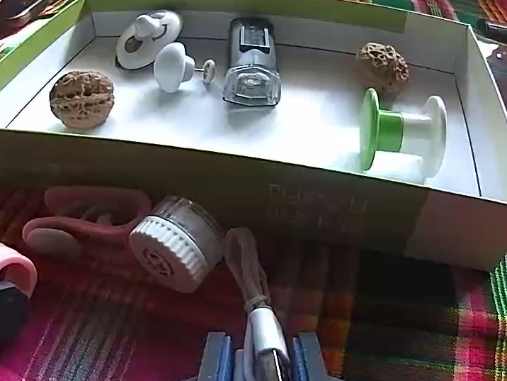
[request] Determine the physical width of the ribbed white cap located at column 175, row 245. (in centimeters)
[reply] 2.6 cm
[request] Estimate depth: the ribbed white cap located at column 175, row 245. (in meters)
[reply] 0.124 m
